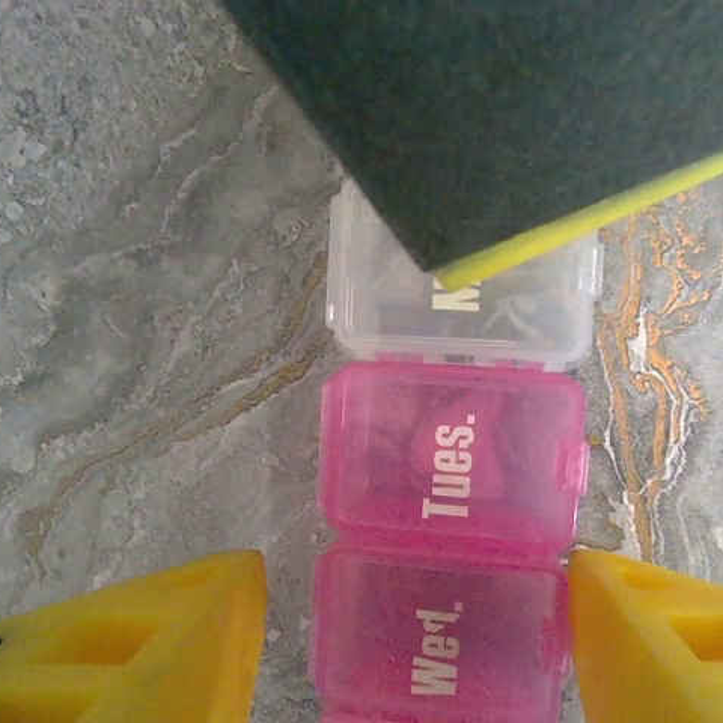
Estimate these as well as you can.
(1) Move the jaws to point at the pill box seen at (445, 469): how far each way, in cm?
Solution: right 0.4, up 1.9
